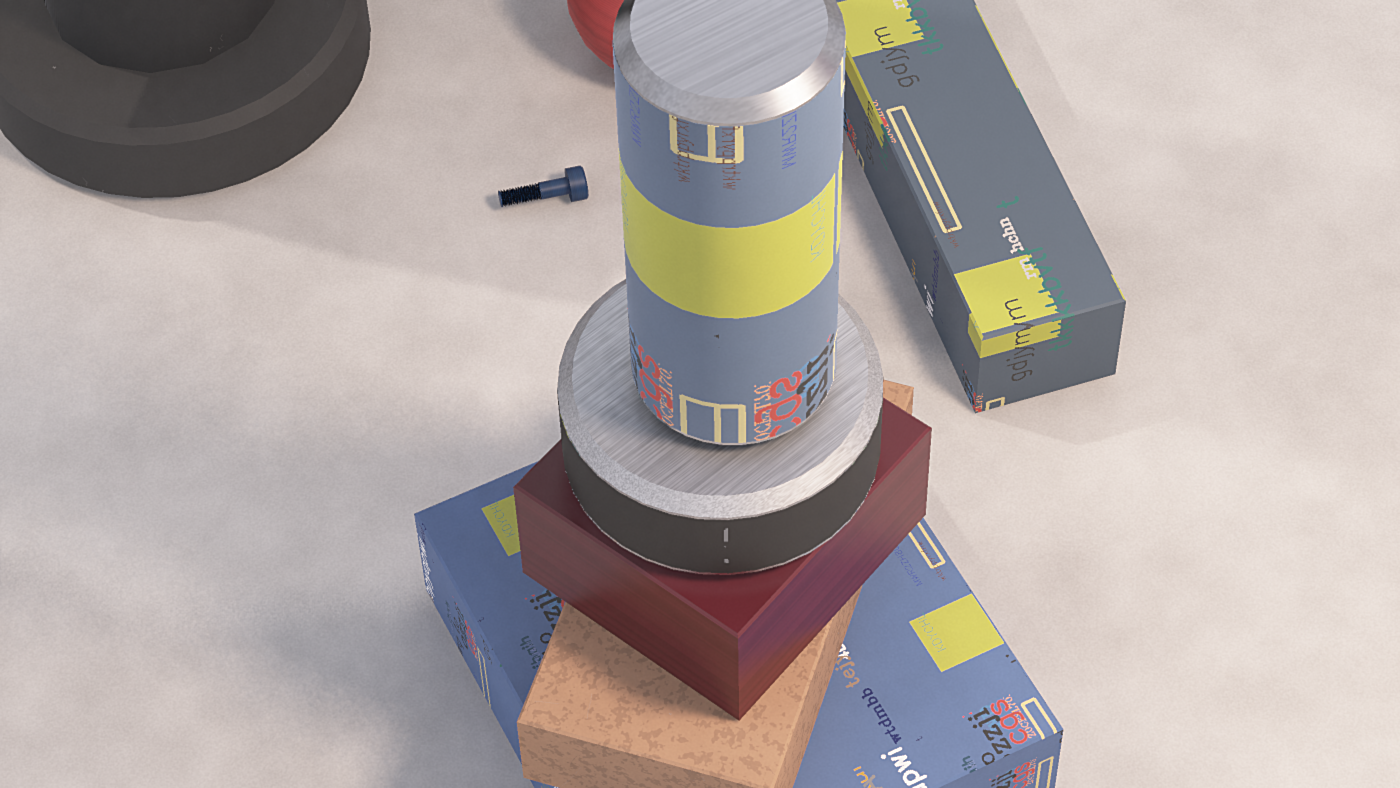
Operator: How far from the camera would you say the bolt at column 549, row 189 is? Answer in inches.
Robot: 42.5 in
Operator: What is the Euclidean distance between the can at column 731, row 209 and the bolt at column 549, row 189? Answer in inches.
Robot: 12.9 in
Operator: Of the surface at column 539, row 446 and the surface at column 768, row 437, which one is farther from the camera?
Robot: The surface at column 539, row 446
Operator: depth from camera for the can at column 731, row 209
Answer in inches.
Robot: 29.8 in
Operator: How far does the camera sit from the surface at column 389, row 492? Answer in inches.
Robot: 40.1 in
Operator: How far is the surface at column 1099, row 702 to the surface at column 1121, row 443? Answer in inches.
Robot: 3.7 in
